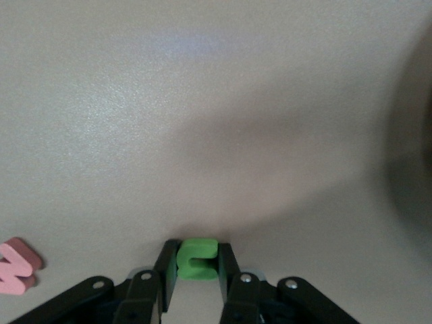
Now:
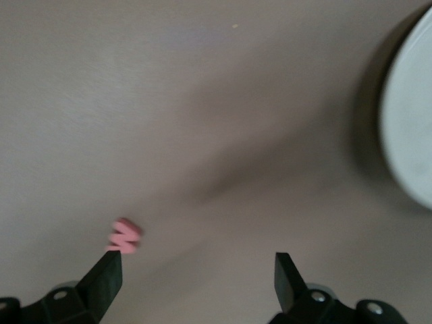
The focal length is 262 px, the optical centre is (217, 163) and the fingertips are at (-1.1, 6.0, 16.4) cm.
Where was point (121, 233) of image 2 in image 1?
[9, 263]
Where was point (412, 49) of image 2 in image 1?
out of view
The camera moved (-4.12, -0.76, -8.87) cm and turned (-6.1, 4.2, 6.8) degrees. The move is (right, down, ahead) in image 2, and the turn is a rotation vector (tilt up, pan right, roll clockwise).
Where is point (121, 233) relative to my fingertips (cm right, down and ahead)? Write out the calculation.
Same point in image 1: (9, 263)
Lens distortion: small
With the camera's turn undone = (9, 263) rotated by (6.1, -4.2, -6.8) degrees = (-3, 262)
Shift in x = -3 − 121 = -124 px
Pixels from centre = -3 − 217 = -220 px
Depth = (focal length × move right − pixels from centre × move ahead) ÷ shift = (262 × (-4.12) − (-220) × (-8.87)) ÷ (-124) = (-1079.44 − 1951.4) ÷ (-124) = -3030.84 ÷ (-124) = 24.4 cm
Right of the camera = (x − centre x) × depth ÷ focal length = (121 − 217) × 24.4 ÷ 262 = -8.9 cm
Down from the camera = (y − centre y) × depth ÷ focal length = (233 − 163) × 24.4 ÷ 262 = 6.5 cm
Offset = (right, down, depth) − fingertips = (-8.9, 6.5, 24.4) − (-1.1, 6.0, 16.4) = (-7.8, 0.5, 8.0) cm
Would the fingertips close on that exact spot? no
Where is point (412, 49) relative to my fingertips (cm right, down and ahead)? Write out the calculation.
Same point in image 1: out of view, so can't triangulate
Depth ≈ 20.1 cm
Right of the camera ≈ 15.1 cm
Down from the camera ≈ -8.8 cm
Offset = (right, down, depth) − fingertips = (15.1, -8.8, 20.1) − (-1.1, 6.0, 16.4) = (16.2, -14.8, 3.7) cm
Would the fingertips close on that exact spot? no
